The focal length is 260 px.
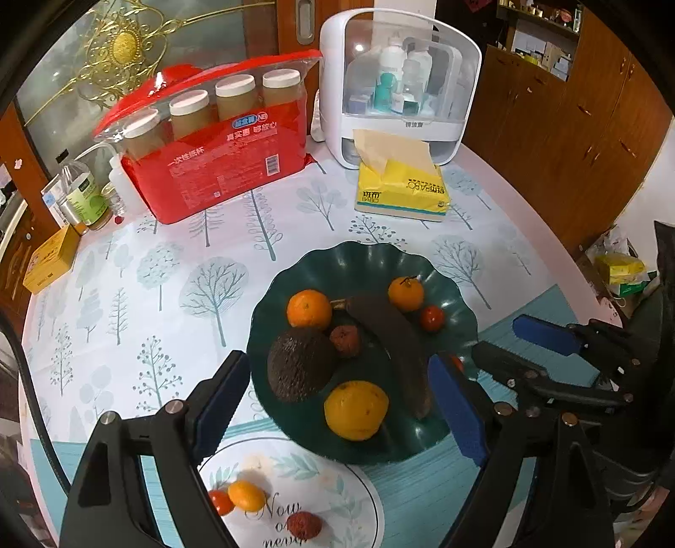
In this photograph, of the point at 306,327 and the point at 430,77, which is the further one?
the point at 430,77

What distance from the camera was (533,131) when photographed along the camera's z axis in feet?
3.63

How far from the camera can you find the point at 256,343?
0.797 feet

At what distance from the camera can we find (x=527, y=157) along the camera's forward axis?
1249 millimetres

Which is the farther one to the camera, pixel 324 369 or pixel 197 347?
pixel 197 347

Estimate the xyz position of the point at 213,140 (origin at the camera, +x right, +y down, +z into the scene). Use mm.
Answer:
(-163, -194, 280)

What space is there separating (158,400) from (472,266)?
0.44 metres

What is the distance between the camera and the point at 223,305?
0.29 metres

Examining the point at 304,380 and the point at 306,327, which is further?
the point at 306,327

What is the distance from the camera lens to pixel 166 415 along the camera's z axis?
0.07 metres

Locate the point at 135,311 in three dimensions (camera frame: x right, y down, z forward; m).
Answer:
(-0.277, 0.036, 0.278)

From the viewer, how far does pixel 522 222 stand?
382mm

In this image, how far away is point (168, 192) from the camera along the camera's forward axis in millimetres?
302

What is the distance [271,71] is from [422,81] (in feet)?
0.79

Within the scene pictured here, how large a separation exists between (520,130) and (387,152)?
1719mm

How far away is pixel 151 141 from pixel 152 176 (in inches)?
2.06

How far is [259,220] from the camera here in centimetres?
36.1
